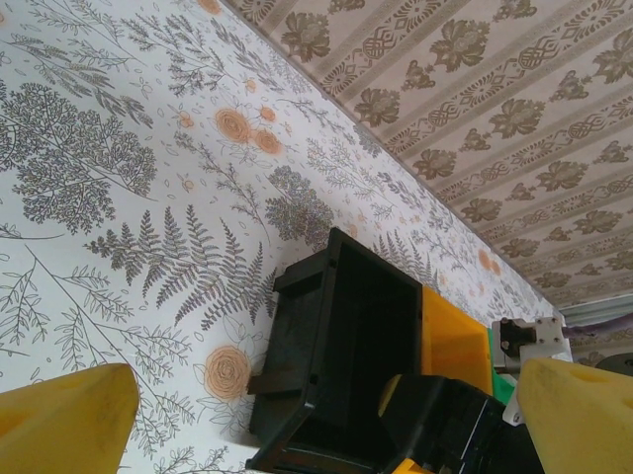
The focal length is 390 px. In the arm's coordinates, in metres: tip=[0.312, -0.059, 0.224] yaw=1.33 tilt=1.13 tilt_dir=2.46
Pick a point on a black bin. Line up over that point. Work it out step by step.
Black bin: at (366, 326)
Going straight down, the gripper lands at: (94, 422)
Error right in the picture ≈ 0.227 m
Error up in the picture ≈ 0.097 m
Picture right, in the arm's axes = (cos(yaw), sin(yaw)) = (cos(1.33), sin(1.33)) = (0.238, 0.971)
Picture up, in the arm's axes = (-sin(yaw), cos(yaw)) = (-0.971, 0.238)
Move = error right * picture right + error up * picture up = 0.227 * (0.238, 0.971) + 0.097 * (-0.971, 0.238) = (-0.040, 0.244) m
New position = tip + move = (0.312, -0.059) + (-0.040, 0.244) = (0.272, 0.185) m
Length of the move = sqrt((-0.040)^2 + 0.244^2) = 0.247 m
Lined up to begin with (within 0.02 m)? 0.247 >= 0.02, so no
